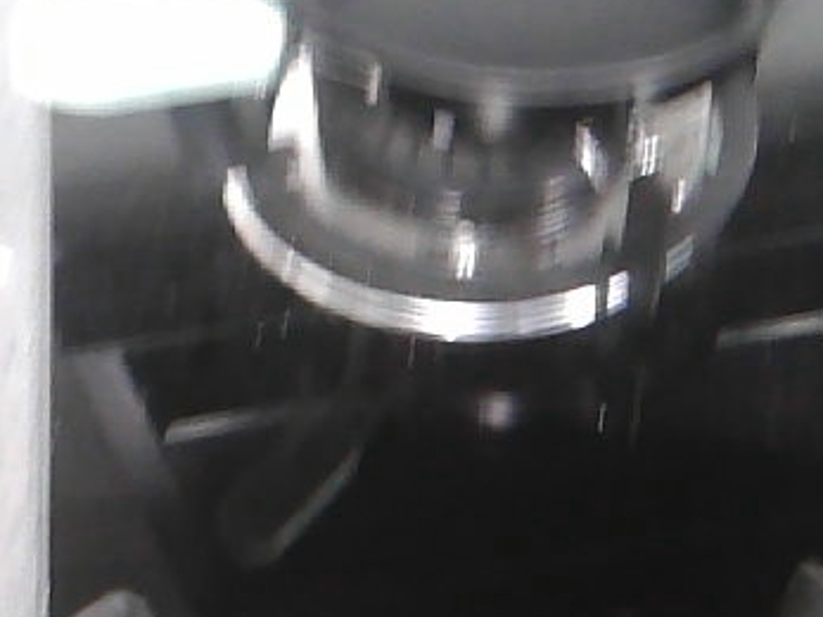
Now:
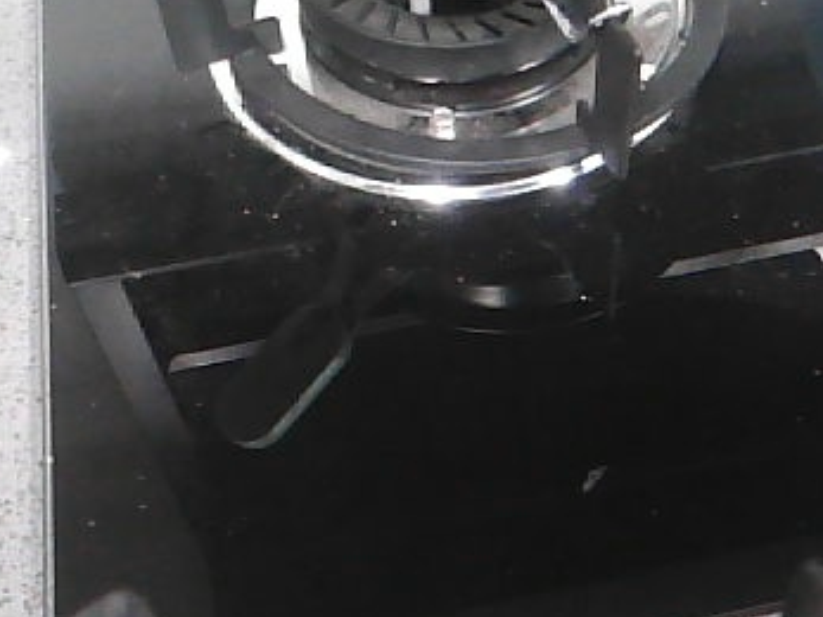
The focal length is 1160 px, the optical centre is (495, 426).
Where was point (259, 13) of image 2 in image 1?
[274, 136]
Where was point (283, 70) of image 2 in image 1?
[299, 190]
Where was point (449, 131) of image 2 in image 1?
[469, 263]
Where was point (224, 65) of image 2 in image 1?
[238, 183]
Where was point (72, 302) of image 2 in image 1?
[74, 429]
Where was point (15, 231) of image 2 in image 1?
[16, 349]
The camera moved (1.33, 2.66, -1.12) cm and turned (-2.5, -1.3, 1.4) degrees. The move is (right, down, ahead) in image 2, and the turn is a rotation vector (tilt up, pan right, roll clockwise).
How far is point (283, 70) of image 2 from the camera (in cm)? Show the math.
Match in image 1: (299, 190)
Lens distortion: small
Without the rotation = (299, 190) rotated by (2.5, 1.3, -1.4) degrees = (318, 142)
Shift in y = 142 - 70 = 72 px
Pixels from centre = 142 - 426 = -284 px
Depth = (focal length * move down - pixels from centre * move ahead) / shift = (1160 * 2.66 - (-284) * (-1.12)) / 72 = (3085.6 - 318.08) / 72 = 2767.52 / 72 = 38.4 cm
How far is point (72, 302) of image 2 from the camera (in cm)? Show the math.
Match in image 1: (74, 429)
Lens distortion: small
Without the rotation = (74, 429) rotated by (2.5, 1.3, -1.4) degrees = (103, 388)
Shift in y = 388 - 302 = 86 px
Pixels from centre = 388 - 426 = -38 px
Depth = (focal length * move down - pixels from centre * move ahead) / shift = (1160 * 2.66 - (-38) * (-1.12)) / 86 = (3085.6 - 42.56) / 86 = 3043.04 / 86 = 35.4 cm
